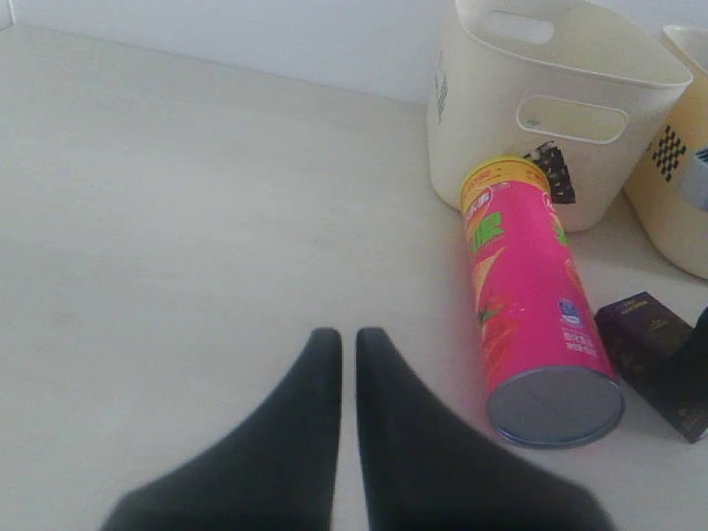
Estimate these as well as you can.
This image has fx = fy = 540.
(1) Is the surface at [631, 104] nearer than 30 centimetres to the camera or not?
Solution: no
(2) Does the surface at [38, 260] sit beyond the 90 centimetres mark from the camera?
Solution: no
(3) Where along the depth axis is the surface at [707, 251], counting from the camera? Tell me briefly.
Solution: The depth is 43.8 centimetres.
(4) What depth does the camera see the surface at [631, 422] at? Tell me briefly.
Solution: I'd say 32.9 centimetres.
(5) What's the length of the vector from the surface at [631, 422] to the surface at [388, 302]? Tell me briefly.
Solution: They're about 16.3 centimetres apart.
(6) Checking: how far is the surface at [388, 302] from my camera right now? Tell me briefly.
Solution: Roughly 37.6 centimetres from the viewpoint.
(7) Range to the surface at [144, 193]? Tell me briefly.
Solution: 42.9 centimetres, roughly.
(8) Can you tell how far the surface at [626, 455] is from the camera? Tell me briefly.
Solution: Close to 31.2 centimetres.
